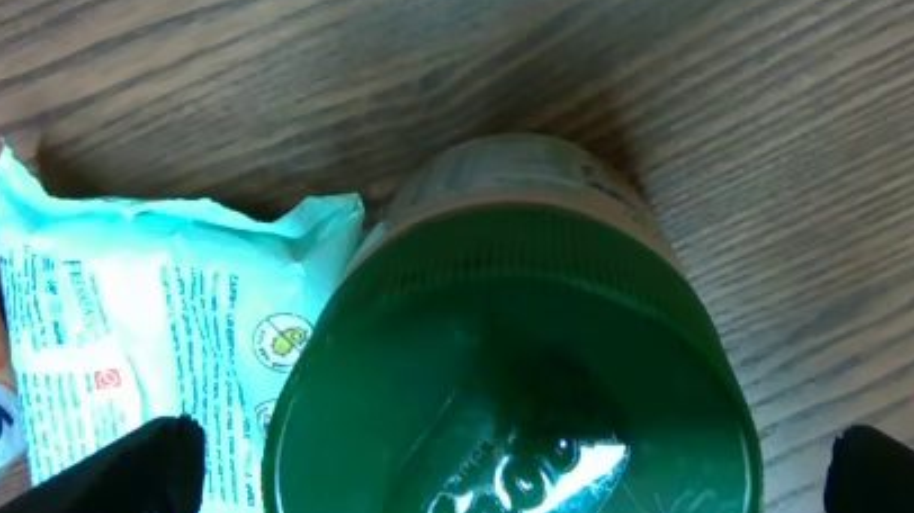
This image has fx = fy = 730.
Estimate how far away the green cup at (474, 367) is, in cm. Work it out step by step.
True span ~ 5.5 cm
Edge pixels: (296, 367), (728, 367)
Span in the image = 728 - 296 = 432 px
Distance = focal length * true span / span in the image = 730 * 5.5 / 432 = 9.3 cm
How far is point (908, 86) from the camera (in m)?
0.163
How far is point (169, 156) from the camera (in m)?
0.169
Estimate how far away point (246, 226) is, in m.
0.149
